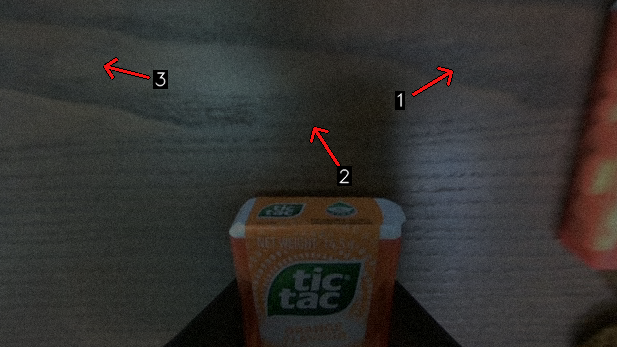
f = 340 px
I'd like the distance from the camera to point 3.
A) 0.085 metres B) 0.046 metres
A
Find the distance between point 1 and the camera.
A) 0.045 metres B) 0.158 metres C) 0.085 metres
C
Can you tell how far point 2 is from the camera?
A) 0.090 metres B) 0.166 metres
A
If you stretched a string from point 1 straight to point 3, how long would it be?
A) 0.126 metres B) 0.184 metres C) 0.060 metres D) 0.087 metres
D
